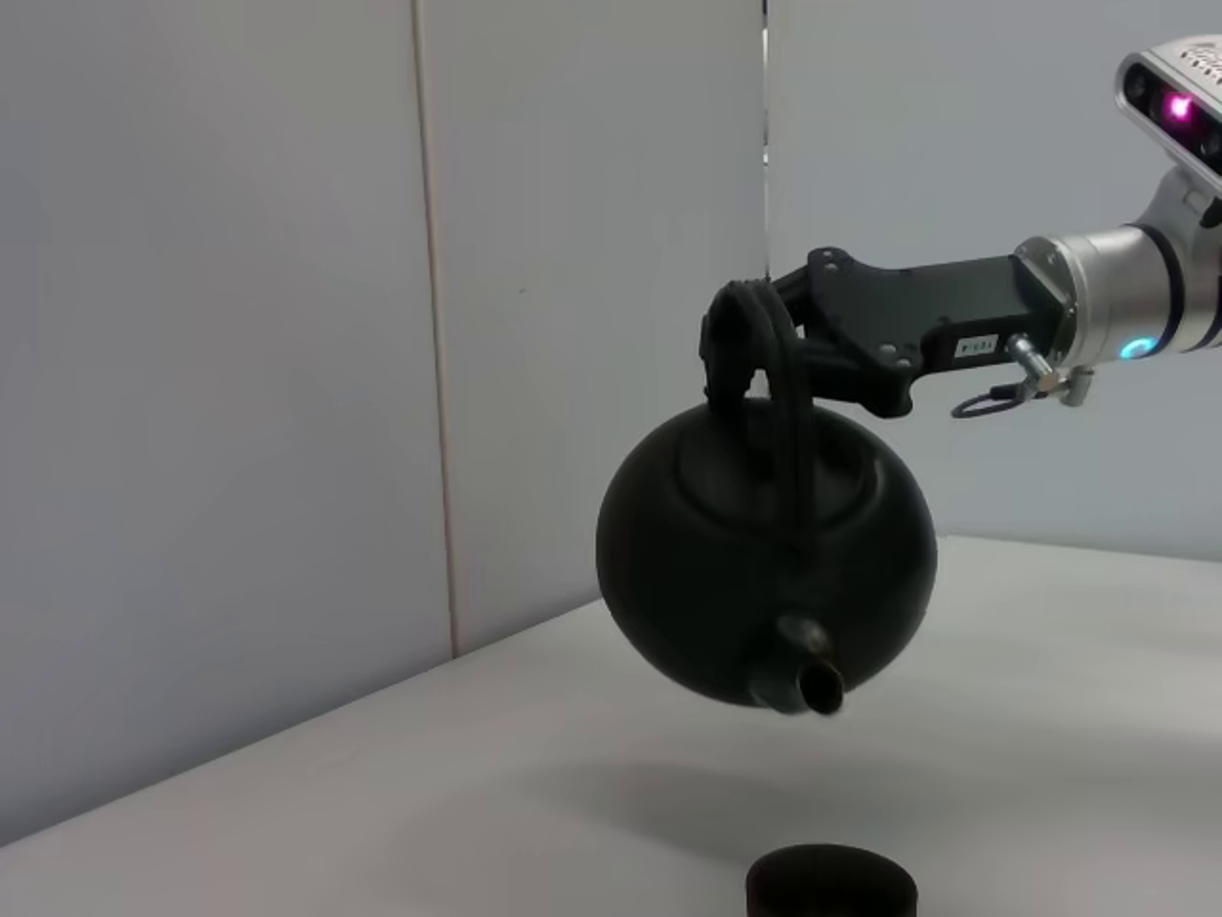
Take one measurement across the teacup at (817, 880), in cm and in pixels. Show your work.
Actual size ≈ 5.1 cm
Edges: (747, 880), (911, 880)
Size in pixels = 911 - 747 = 164 px
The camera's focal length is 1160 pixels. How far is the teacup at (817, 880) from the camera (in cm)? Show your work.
Depth = focal length * actual size / size in pixels = 1160 * 5.1 / 164 = 36.1 cm
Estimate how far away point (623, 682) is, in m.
0.622
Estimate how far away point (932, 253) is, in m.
0.882
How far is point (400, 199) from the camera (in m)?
0.621
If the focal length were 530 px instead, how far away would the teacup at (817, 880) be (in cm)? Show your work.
Depth = focal length * actual size / size in pixels = 530 * 5.1 / 164 = 16.5 cm
